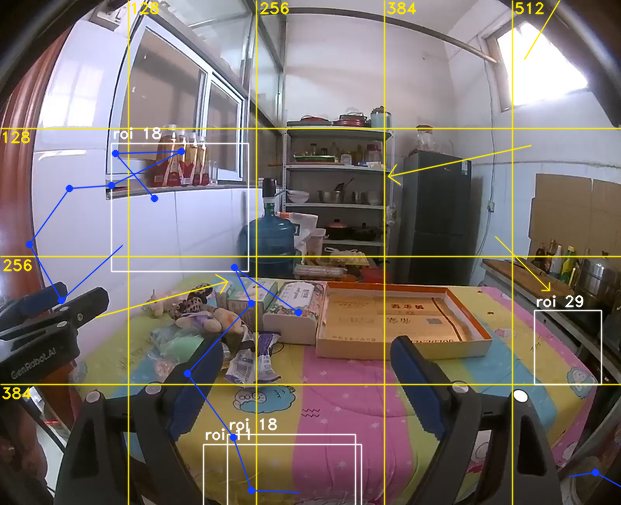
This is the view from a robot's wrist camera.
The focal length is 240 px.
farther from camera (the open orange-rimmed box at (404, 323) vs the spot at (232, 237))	The spot at (232, 237).
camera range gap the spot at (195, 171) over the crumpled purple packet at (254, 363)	0.384 m.
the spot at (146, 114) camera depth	0.472 m.
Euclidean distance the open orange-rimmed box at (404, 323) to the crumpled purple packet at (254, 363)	0.283 m.
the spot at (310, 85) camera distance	2.021 m.
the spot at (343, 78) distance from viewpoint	1.958 m.
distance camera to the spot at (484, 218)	1.749 m.
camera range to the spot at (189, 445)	0.185 m.
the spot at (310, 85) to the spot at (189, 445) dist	2.883 m.
